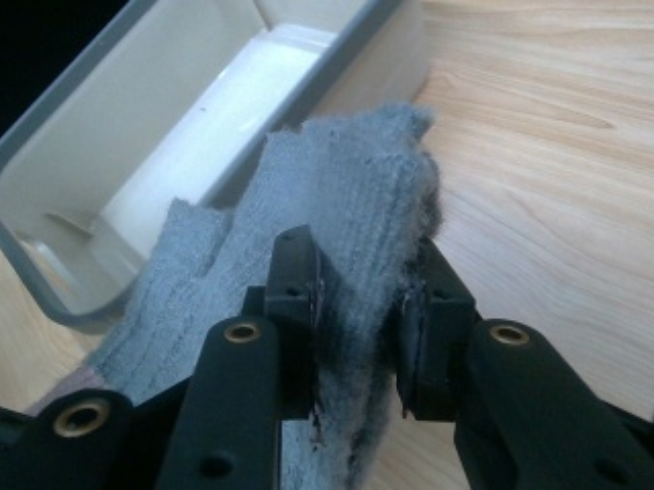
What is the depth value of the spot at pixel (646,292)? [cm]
around 19.5 centimetres
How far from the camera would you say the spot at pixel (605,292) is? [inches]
around 7.9 inches
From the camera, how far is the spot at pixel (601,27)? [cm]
around 26.5 centimetres
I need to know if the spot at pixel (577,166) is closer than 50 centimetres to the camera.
yep
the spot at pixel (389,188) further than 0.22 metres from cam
nope
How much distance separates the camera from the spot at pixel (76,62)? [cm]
around 29.2 centimetres
